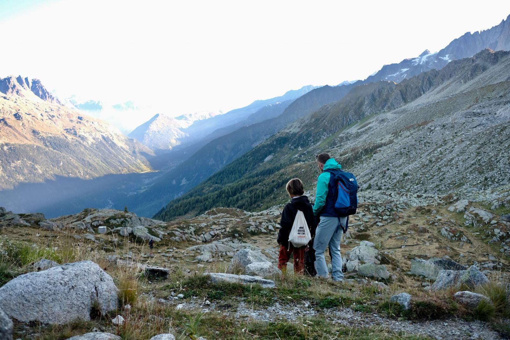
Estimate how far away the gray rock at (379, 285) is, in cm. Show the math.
Edges: (371, 283), (387, 286)
True span ≈ 40.9 cm
Span in the image = sqrt((387 - 371)^2 + (286 - 283)^2) = 16 px
Focal length ≈ 260 px
Depth = focal length * true span / span in the image = 260 * 40.9 / 16 = 664.6 cm
